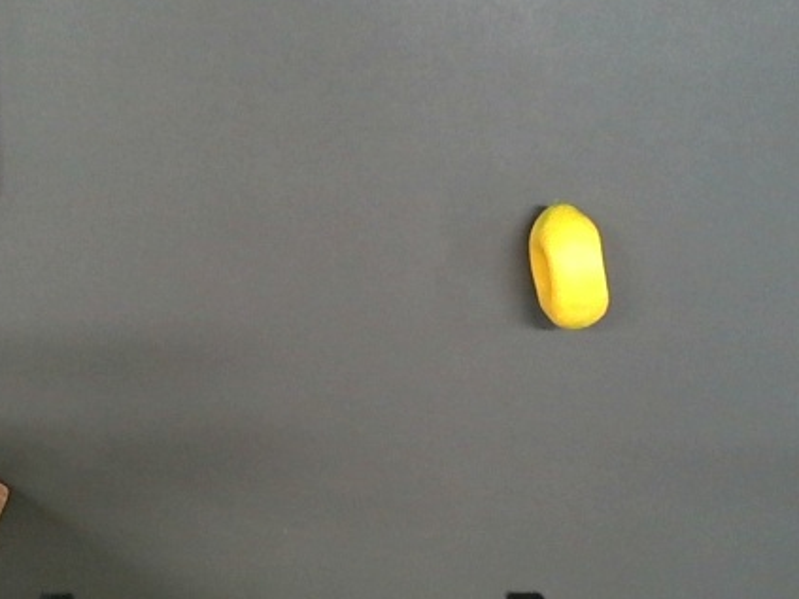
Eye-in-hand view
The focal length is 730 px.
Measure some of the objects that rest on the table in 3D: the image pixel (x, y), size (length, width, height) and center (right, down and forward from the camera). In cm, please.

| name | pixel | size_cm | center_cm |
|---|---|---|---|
| yellow oval object | [565, 246] | [7.8, 4.3, 5.0] | [10.8, -2.3, 50.8] |

